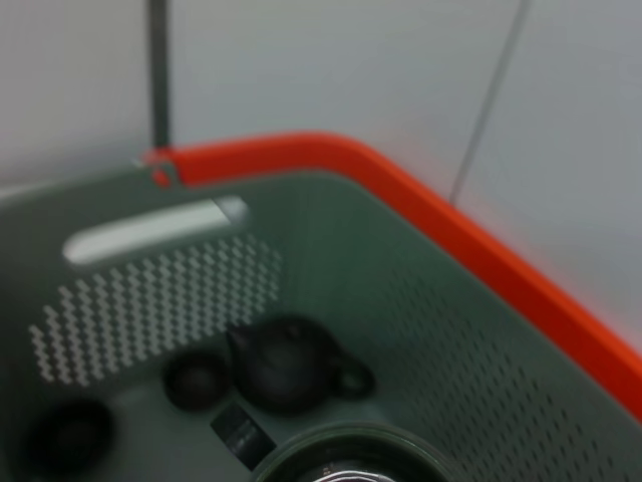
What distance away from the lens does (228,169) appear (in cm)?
36.8

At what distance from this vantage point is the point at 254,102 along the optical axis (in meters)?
0.561

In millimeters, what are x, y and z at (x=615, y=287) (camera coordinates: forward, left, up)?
(295, -139, -21)

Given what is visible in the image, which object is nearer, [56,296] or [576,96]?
[576,96]

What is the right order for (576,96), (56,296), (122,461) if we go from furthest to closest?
(122,461), (56,296), (576,96)

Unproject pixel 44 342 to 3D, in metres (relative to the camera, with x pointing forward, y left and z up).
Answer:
(0.359, 0.165, -0.058)

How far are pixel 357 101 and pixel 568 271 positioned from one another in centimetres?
19.7

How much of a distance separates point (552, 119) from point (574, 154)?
0.020 metres

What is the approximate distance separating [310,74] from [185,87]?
225mm

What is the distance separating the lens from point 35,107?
0.580 meters

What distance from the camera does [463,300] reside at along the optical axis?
34.6cm

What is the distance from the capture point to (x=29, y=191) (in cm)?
31.2

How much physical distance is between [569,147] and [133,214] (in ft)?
0.751

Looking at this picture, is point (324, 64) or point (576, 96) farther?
point (324, 64)

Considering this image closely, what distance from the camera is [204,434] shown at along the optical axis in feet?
1.395

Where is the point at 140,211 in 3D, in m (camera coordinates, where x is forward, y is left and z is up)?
(0.336, 0.102, 0.018)

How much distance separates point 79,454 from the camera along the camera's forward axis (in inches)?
15.21

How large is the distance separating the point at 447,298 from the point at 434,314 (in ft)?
0.056

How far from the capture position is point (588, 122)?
286 mm

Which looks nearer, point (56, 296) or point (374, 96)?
point (56, 296)

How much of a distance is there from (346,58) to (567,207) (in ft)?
0.673

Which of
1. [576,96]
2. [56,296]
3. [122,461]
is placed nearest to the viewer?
[576,96]

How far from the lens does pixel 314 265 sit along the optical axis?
1.418 feet
